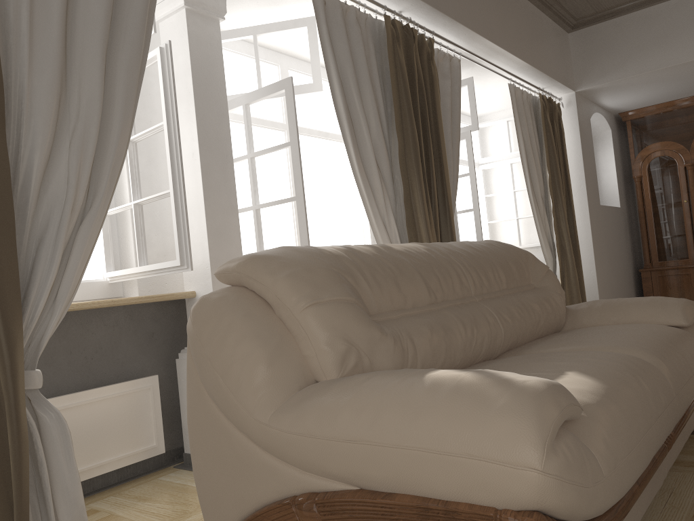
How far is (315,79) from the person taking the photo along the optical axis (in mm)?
3263

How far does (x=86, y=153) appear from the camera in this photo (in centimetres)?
188

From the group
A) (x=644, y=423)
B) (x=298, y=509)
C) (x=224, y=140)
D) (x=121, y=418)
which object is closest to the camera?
(x=298, y=509)

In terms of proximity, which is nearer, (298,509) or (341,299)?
(298,509)

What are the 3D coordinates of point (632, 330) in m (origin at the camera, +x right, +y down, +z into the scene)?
(1.08, 0.26, 2.27)

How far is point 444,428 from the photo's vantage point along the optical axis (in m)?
1.12

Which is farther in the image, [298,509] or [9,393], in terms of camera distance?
[9,393]

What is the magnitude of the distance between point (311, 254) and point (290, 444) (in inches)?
22.5

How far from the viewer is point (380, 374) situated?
1.35 metres

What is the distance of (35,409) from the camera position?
5.62 feet

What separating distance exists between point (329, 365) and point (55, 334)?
1.54m

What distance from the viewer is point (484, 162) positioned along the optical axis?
6130 mm

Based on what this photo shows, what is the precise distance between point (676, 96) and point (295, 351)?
6.19 meters

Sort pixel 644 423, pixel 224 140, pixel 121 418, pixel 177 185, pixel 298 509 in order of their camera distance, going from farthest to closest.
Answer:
pixel 224 140, pixel 121 418, pixel 177 185, pixel 644 423, pixel 298 509

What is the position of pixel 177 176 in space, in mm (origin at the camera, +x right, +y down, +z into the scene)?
(-663, -328, 2356)

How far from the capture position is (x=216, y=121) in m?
2.81

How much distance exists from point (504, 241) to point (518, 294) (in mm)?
3765

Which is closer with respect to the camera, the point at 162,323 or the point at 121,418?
the point at 121,418

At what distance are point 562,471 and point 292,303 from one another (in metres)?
0.76

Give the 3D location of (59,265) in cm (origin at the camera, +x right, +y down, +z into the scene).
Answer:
(-85, 1, 177)

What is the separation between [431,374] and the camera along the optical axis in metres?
1.27

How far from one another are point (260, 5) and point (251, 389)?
2.48 metres

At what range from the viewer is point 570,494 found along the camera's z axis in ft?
3.41
